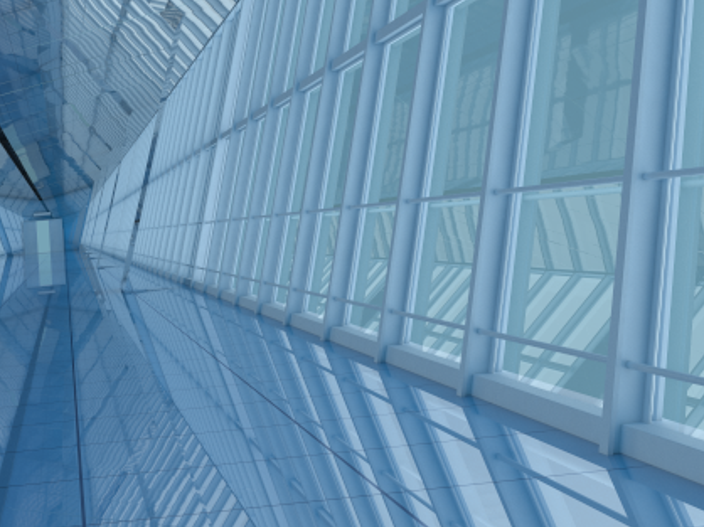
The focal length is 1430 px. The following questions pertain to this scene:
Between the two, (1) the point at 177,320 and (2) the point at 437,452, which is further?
(1) the point at 177,320

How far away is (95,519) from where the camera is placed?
17.5ft

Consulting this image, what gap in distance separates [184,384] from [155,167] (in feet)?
48.7

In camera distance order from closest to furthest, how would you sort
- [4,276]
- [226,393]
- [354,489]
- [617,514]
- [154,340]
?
1. [617,514]
2. [354,489]
3. [226,393]
4. [154,340]
5. [4,276]

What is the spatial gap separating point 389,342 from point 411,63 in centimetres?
1464

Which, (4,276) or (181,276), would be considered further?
(4,276)

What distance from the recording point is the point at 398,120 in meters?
23.1

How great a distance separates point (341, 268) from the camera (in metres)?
11.8

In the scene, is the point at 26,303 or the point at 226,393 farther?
the point at 26,303

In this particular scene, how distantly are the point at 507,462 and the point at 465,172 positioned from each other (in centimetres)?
1782

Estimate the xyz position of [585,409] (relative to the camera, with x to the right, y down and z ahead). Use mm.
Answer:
(890, 511, 6315)

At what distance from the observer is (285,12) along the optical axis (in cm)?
1770

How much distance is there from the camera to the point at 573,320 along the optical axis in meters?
26.2

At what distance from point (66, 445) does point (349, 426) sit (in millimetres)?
1300

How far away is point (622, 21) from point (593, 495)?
84.2ft

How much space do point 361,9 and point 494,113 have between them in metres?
17.9

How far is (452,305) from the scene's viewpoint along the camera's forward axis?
22.9m

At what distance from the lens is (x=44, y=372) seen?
430 inches

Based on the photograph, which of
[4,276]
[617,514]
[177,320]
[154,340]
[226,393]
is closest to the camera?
[617,514]

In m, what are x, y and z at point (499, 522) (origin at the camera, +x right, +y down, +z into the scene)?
(0.41, 0.70, 4.83)

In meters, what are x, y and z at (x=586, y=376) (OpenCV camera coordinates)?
(3.84, 1.65, 26.77)

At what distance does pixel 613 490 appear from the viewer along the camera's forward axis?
5195 millimetres

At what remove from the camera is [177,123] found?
24.0 meters
